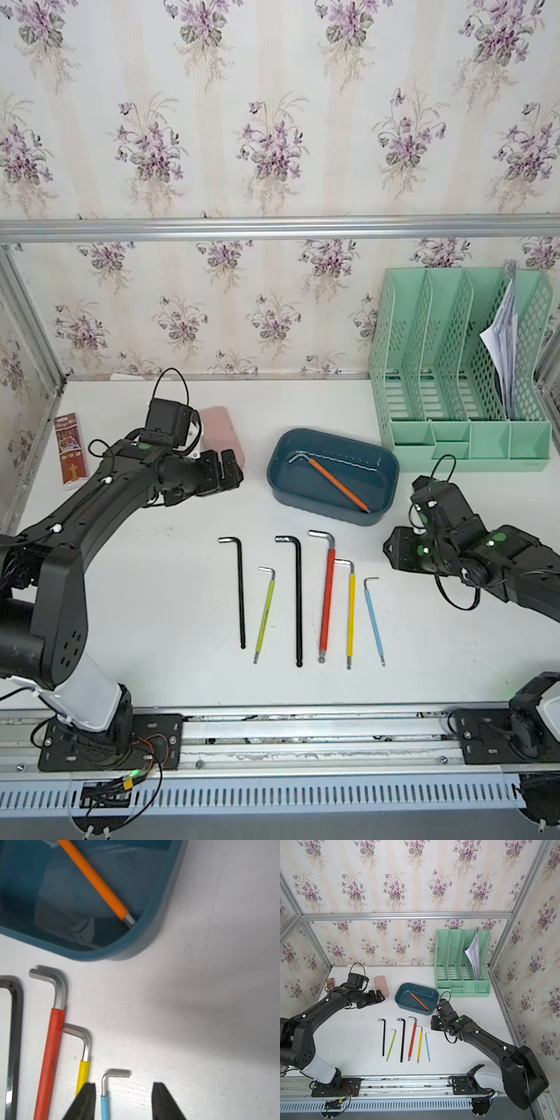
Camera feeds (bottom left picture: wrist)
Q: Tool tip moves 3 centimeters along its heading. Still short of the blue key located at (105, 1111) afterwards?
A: Yes
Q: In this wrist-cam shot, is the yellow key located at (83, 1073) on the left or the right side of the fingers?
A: From what I can see, left.
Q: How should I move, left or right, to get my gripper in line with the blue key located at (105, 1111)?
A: Looks like left.
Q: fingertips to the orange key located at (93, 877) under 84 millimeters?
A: No
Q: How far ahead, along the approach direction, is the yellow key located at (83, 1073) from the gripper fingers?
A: Still 2.5 inches.
